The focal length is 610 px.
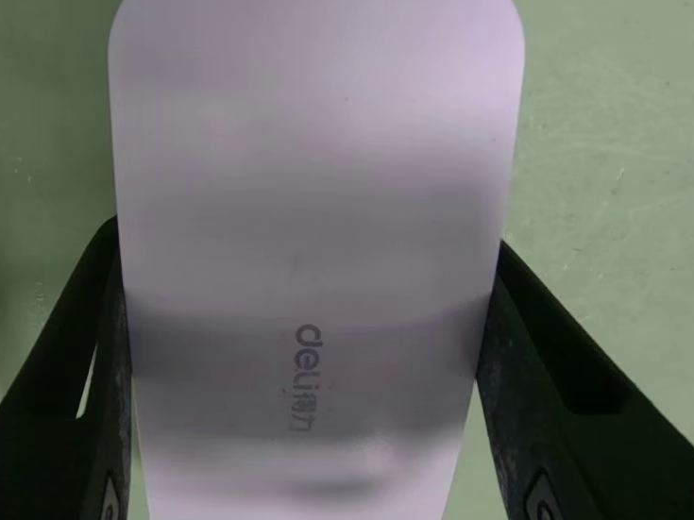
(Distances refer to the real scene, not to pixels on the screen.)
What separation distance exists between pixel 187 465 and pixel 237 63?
8.0 cm

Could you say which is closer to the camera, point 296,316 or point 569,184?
point 296,316

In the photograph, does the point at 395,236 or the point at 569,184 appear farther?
the point at 569,184

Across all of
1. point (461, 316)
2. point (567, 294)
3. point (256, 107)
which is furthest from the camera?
point (567, 294)

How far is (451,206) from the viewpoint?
0.104m

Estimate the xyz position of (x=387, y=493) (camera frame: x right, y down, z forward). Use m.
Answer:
(0.008, 0.048, 0.130)

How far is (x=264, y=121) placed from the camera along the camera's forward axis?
0.308 feet

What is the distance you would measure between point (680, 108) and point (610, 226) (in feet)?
0.083

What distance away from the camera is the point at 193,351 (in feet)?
0.358

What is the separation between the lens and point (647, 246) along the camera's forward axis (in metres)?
0.138

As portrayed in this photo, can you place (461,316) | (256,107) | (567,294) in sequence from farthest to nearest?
(567,294) → (461,316) → (256,107)

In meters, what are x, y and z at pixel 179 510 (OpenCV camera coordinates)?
(-0.036, 0.053, 0.126)

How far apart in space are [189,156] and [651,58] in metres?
0.086

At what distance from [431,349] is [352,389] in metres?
0.016

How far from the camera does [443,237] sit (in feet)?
0.350

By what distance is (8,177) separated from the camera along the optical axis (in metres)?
0.111

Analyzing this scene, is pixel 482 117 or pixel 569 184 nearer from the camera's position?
pixel 482 117

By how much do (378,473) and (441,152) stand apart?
67mm

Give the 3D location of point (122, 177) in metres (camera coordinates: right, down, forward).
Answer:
(-0.037, -0.013, 0.095)

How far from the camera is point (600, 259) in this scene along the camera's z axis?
13.8cm

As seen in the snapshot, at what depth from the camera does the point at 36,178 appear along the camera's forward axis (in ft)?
0.366

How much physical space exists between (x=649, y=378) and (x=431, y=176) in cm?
8.8

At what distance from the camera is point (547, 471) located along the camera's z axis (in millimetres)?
90
